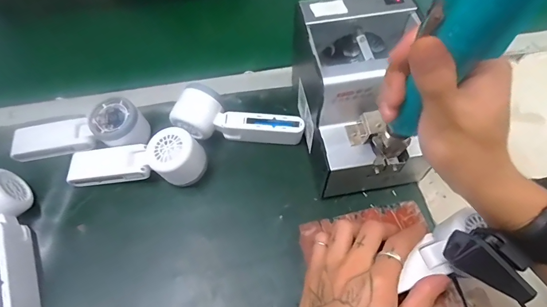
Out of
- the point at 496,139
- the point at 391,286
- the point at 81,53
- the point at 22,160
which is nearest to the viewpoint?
the point at 496,139

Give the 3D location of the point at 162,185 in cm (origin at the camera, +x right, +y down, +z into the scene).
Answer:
(-13.7, 3.9, 42.0)

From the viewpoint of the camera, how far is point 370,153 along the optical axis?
1.160 feet

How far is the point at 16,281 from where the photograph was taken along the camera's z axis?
1.121ft

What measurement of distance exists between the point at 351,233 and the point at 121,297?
252 mm

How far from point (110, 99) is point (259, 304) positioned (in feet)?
0.99

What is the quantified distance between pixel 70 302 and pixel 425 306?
1.147 ft

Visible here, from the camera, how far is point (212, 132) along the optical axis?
0.43 m

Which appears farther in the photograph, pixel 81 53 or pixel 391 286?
pixel 81 53

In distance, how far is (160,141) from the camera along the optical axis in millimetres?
395

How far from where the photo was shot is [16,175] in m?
0.40

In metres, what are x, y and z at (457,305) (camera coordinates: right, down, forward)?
(0.169, 0.141, 0.315)

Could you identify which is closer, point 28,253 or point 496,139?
point 496,139

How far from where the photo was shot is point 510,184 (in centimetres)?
24.6

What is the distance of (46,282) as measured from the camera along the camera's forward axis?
0.36 m

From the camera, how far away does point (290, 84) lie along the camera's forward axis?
49.4cm

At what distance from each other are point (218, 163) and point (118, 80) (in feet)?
0.94

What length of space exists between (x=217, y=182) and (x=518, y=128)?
1.320 ft

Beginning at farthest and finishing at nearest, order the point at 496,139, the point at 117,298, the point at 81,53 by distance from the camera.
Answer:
the point at 81,53 > the point at 117,298 > the point at 496,139

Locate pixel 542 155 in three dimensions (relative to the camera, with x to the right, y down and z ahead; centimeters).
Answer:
(34.2, 0.2, 43.4)

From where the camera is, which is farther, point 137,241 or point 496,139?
point 137,241

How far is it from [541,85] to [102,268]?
608mm

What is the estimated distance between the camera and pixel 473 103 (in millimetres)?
230
